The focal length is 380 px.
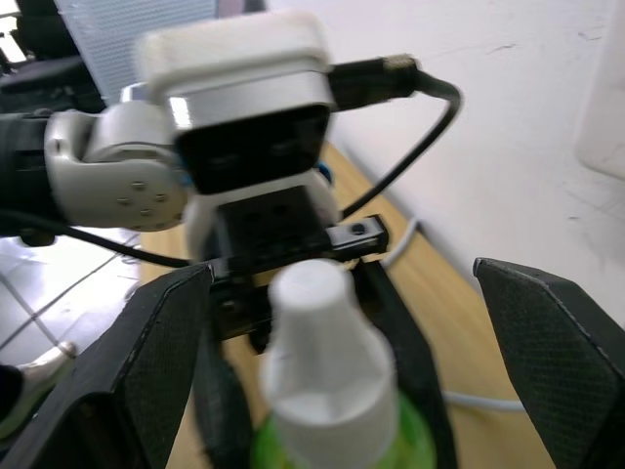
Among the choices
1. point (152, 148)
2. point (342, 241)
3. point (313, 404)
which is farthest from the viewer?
point (152, 148)

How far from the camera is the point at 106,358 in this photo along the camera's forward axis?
6.3cm

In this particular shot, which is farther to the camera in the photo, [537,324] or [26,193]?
[26,193]

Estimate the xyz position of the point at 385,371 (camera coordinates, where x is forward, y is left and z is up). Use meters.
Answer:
(0.087, -0.017, -0.032)

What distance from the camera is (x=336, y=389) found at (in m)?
0.08

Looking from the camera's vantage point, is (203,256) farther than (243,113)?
Yes

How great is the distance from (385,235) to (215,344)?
0.07 meters

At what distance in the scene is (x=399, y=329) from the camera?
4.69 inches

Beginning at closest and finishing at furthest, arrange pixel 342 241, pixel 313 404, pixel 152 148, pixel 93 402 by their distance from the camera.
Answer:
1. pixel 93 402
2. pixel 313 404
3. pixel 342 241
4. pixel 152 148

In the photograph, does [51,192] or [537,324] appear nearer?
[537,324]

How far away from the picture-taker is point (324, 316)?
0.08 metres

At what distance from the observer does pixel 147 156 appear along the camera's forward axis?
0.610 feet

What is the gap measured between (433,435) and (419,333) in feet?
0.10

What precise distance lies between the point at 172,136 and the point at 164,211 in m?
0.12

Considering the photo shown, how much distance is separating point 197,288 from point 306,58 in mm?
64

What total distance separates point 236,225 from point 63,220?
11.7 cm

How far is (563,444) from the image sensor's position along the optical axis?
0.07 meters

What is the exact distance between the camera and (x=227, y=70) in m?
0.09

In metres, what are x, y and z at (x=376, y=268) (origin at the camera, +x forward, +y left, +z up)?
(0.144, -0.024, -0.013)

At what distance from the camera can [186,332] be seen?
3.23 inches

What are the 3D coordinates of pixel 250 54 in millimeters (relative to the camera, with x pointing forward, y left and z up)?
(93, 15, 44)

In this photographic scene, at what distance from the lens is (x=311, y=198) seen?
5.48 inches
